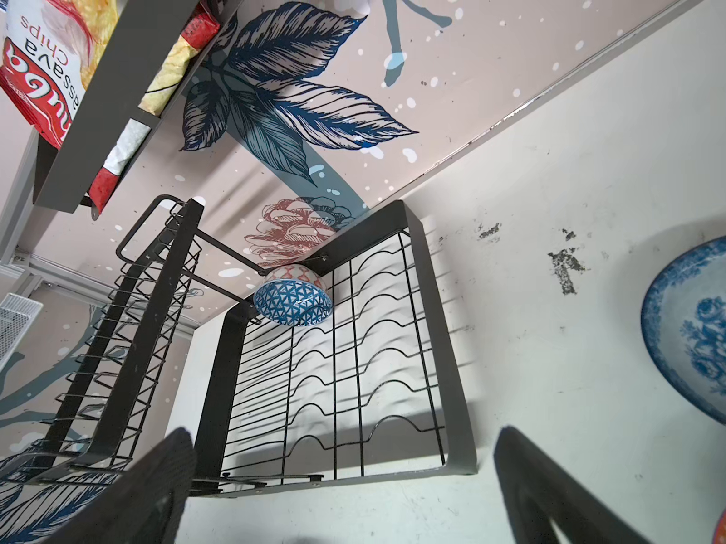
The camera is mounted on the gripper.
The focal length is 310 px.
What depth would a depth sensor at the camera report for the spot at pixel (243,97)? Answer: 430mm
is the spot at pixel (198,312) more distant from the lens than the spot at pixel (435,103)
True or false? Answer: true
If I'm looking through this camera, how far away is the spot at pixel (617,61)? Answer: 368mm
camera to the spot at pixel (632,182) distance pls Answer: 304mm
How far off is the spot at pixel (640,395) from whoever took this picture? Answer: 240mm
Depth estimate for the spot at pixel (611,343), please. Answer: 263mm
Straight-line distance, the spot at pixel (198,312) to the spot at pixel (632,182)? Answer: 898mm
